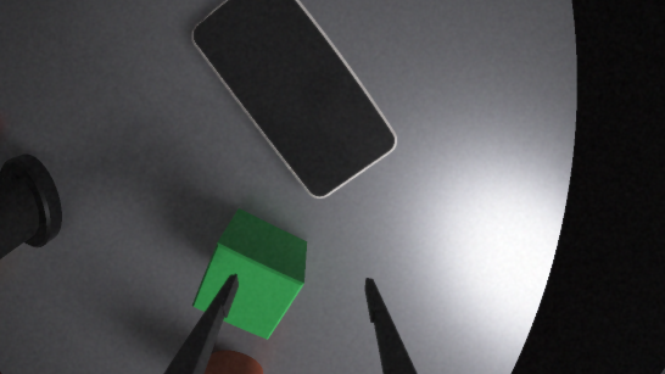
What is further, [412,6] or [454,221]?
[454,221]

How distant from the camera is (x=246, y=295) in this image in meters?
0.172

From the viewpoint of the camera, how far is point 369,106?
0.187 meters

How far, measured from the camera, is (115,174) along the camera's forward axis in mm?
201

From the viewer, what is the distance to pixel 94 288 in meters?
0.234

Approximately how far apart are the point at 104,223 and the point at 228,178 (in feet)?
0.419

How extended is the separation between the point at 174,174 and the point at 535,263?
1.040ft

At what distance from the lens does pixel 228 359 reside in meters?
0.243

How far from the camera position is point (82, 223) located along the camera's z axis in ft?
0.696

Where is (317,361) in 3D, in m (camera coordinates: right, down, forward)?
(-0.014, 0.166, 0.264)

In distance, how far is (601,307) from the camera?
1.063ft

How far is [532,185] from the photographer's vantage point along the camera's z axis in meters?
0.218

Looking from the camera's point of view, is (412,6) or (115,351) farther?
(115,351)

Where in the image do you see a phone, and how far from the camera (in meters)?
(294, 85), 0.182 meters

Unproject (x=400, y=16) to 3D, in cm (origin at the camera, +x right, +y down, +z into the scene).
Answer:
(4.4, -11.1, 17.7)

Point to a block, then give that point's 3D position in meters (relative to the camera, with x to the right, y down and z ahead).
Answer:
[258,271], at (-0.041, 0.047, 0.167)

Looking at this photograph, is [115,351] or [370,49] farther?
[115,351]

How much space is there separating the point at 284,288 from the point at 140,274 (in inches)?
6.02
